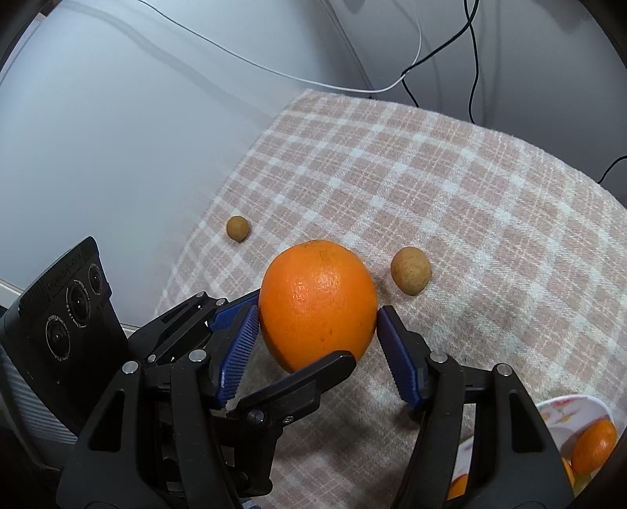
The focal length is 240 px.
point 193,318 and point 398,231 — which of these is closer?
point 193,318

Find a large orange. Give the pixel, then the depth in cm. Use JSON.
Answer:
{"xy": [317, 301], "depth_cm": 10.0}

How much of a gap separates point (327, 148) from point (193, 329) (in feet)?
0.696

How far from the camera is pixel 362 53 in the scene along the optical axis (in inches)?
12.95

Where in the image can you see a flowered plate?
(568, 410)

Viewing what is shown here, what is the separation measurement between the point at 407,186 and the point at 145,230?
0.315 m

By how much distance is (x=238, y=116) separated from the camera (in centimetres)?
28.4

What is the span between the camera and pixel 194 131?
0.255 m

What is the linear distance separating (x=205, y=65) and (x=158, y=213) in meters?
0.203

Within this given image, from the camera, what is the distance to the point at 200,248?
0.937ft

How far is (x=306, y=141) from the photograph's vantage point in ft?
0.864

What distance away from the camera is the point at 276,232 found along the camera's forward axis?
0.765ft

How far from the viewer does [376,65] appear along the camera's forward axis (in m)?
0.340

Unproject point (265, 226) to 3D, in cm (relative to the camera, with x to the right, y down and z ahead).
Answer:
(-5.2, -2.2, 24.5)

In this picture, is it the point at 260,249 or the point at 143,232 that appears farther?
the point at 143,232

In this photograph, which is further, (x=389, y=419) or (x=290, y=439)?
(x=290, y=439)

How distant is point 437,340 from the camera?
0.447 feet

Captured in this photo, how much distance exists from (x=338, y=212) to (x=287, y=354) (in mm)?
137

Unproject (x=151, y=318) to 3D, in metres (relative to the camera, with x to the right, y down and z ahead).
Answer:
(-0.271, 0.117, 0.319)
